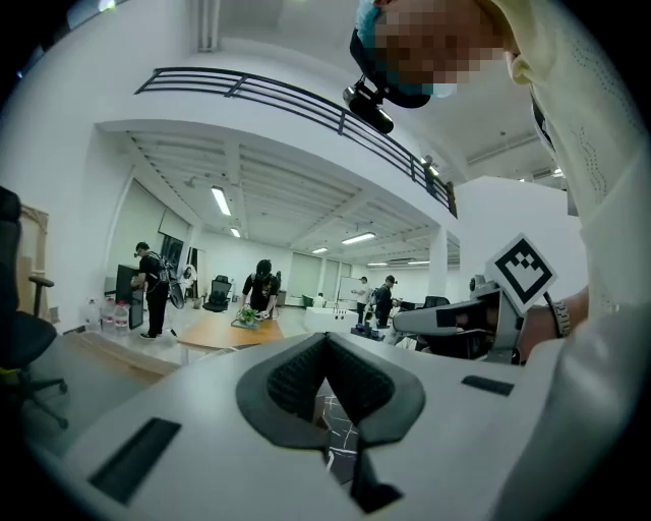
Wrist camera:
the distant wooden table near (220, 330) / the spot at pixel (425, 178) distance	447.6 cm
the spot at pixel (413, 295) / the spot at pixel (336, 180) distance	562.3 cm
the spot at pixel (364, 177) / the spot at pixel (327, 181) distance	79.3 cm
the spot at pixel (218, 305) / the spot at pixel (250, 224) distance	289.6 cm
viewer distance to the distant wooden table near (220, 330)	140.2 cm
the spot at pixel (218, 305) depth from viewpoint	333.3 cm
